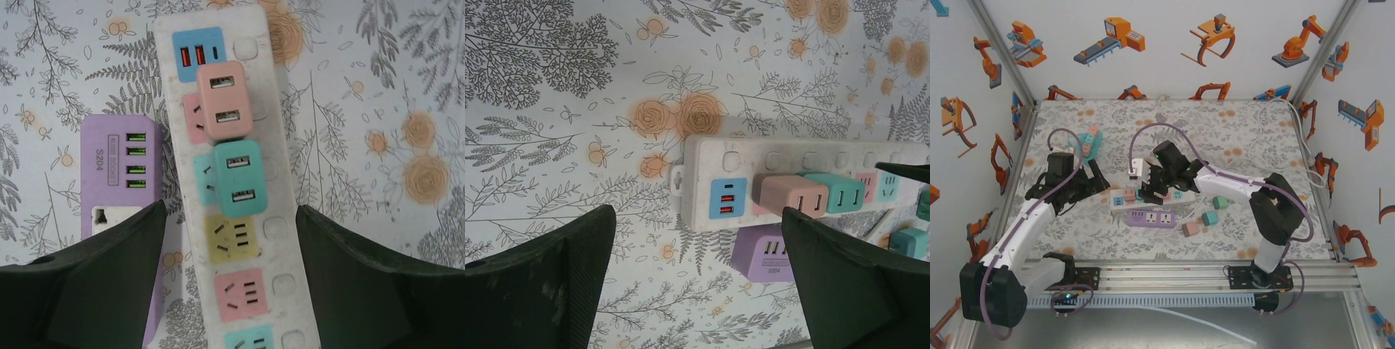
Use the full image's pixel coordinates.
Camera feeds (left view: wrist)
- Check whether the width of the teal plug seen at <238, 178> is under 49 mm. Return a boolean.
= True
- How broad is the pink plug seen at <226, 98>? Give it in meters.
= 0.025
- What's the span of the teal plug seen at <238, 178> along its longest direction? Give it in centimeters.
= 4.0
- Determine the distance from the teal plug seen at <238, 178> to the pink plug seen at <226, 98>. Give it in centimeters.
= 4.2
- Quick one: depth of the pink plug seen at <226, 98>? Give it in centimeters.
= 14.9
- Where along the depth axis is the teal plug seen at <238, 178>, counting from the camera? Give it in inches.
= 5.9
